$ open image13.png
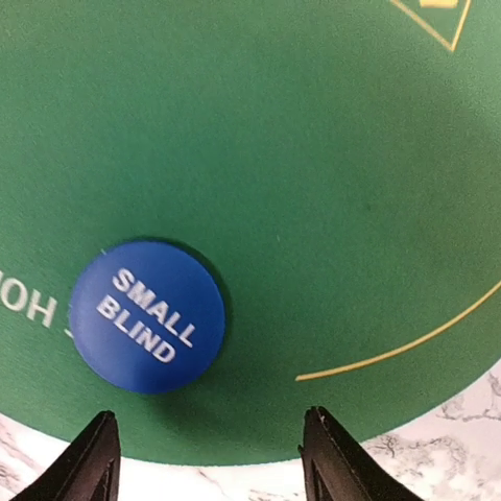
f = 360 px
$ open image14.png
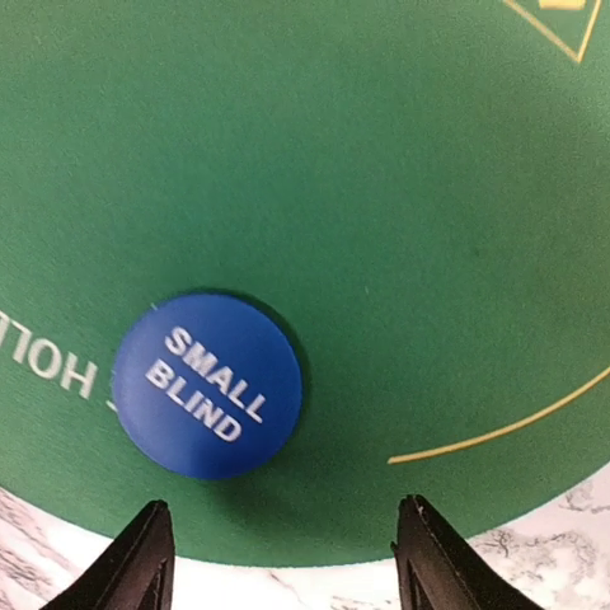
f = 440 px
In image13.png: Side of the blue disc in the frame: left.
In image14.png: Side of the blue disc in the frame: left.
